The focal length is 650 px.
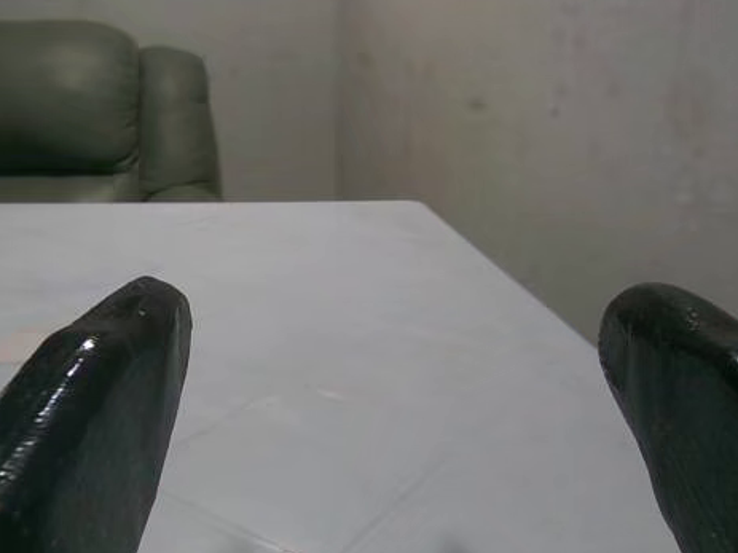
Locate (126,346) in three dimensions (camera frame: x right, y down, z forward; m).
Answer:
(-0.029, 0.008, 0.075)

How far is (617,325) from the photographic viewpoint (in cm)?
10.1

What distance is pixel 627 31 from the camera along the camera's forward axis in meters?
0.643

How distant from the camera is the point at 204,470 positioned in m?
0.305

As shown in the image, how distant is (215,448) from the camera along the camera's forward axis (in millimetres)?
322

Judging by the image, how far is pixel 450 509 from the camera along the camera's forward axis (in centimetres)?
28.9

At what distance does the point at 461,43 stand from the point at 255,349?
0.710 meters

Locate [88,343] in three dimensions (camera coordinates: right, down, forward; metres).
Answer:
(-0.032, 0.008, 0.072)

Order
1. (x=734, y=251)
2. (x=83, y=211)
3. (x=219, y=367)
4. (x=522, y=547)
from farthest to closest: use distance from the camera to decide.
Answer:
(x=83, y=211), (x=734, y=251), (x=219, y=367), (x=522, y=547)

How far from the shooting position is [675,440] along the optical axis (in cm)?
8.4

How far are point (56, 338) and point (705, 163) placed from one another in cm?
59.5

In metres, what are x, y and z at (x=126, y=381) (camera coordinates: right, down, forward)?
(-0.028, 0.012, 0.072)

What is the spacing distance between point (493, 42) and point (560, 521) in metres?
0.740

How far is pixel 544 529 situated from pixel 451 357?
0.532ft

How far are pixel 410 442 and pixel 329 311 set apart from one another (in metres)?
0.174

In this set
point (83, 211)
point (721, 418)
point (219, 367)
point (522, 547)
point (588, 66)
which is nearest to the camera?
point (721, 418)

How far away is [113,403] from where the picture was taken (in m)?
0.069

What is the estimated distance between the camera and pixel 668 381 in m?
0.085

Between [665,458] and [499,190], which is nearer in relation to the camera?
[665,458]

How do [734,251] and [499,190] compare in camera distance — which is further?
[499,190]

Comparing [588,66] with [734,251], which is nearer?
[734,251]

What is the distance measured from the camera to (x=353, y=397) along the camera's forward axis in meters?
0.375

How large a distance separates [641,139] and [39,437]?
664 mm
